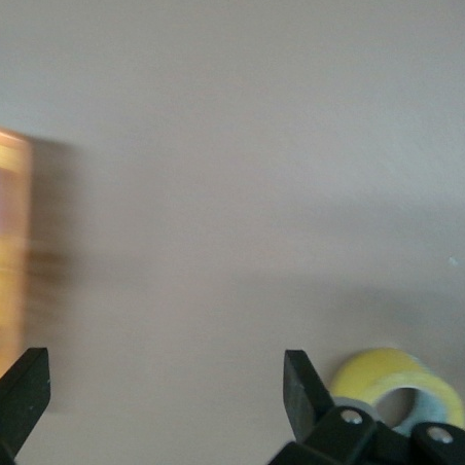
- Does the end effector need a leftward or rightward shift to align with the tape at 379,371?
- Right
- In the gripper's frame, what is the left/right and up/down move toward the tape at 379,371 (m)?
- Right: 0.186 m, down: 0.096 m
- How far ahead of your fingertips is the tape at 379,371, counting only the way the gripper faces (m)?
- Approx. 0.200 m
